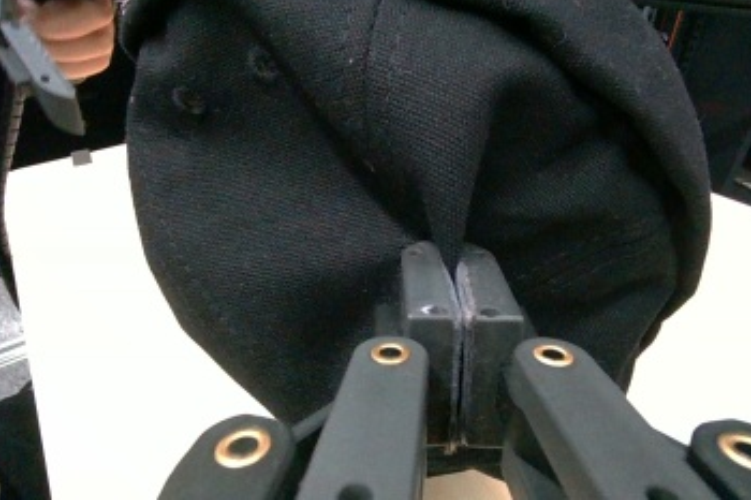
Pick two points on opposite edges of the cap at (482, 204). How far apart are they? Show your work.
Physical size ≈ 15.2 cm
Edges: (134, 204), (709, 204)
Size in pixels = 709 - 134 = 575 px
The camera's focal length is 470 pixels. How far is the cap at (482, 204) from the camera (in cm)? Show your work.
Depth = focal length · physical size / size in pixels = 470 · 15.2 / 575 = 12.4 cm
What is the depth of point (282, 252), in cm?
11.5
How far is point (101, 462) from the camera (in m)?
0.258
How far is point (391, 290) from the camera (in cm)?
11.7
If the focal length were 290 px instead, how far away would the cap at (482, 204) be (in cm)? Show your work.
Depth = focal length · physical size / size in pixels = 290 · 15.2 / 575 = 7.7 cm
